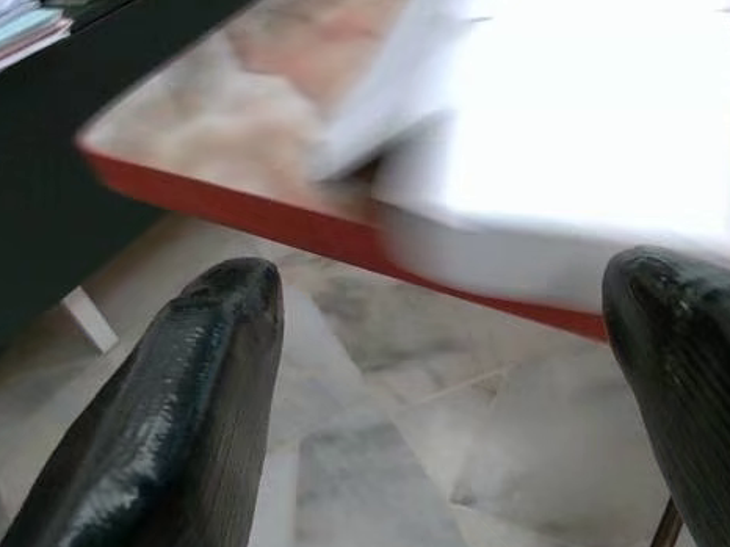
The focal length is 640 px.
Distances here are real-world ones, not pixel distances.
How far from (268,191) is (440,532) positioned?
0.74 m

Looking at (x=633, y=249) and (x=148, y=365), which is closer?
(x=148, y=365)

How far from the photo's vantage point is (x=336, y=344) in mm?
1060

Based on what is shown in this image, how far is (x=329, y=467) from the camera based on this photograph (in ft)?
3.01

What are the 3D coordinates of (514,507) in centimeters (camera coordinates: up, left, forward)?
(-30.8, -19.7, 83.4)

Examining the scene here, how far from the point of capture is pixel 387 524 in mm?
851

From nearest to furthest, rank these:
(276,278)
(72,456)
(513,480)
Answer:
(72,456), (276,278), (513,480)

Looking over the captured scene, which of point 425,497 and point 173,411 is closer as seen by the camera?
point 173,411

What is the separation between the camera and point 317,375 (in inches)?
40.34

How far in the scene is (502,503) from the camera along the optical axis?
839 mm

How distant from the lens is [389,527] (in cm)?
84.8

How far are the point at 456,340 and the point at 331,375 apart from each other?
8.18 inches

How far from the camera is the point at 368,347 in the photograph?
1041mm

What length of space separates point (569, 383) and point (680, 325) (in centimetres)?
90.0

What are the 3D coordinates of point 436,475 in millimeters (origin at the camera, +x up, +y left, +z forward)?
(-280, -98, 878)

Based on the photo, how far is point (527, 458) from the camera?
86.8cm

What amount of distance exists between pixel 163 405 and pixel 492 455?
34.48 inches

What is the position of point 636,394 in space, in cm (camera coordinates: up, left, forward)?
(-1.8, -4.0, 9.2)

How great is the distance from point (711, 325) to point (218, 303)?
0.179 feet

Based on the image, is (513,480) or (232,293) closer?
(232,293)

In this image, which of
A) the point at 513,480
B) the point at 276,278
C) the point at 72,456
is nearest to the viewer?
the point at 72,456

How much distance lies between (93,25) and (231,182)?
88.0 centimetres

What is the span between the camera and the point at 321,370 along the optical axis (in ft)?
3.38
